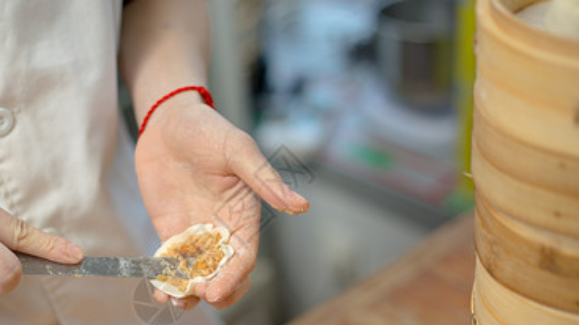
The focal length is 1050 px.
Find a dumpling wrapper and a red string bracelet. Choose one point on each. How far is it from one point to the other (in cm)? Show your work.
Dumpling wrapper: at (183, 239), depth ≈ 75.4 cm
Red string bracelet: at (172, 93), depth ≈ 78.4 cm
Difference across the image ≈ 10.9 cm
Depth difference = 78.4 - 75.4 = 3.0 cm
Total distance = √(difference across the image² + depth difference²) = √(10.9² + 3.0²) = 11.3 cm
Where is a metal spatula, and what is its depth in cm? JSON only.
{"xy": [100, 267], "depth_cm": 69.3}
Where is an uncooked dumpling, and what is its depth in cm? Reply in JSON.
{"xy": [194, 257], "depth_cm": 74.3}
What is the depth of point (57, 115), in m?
0.77
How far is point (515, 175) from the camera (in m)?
0.56
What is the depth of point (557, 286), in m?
0.57
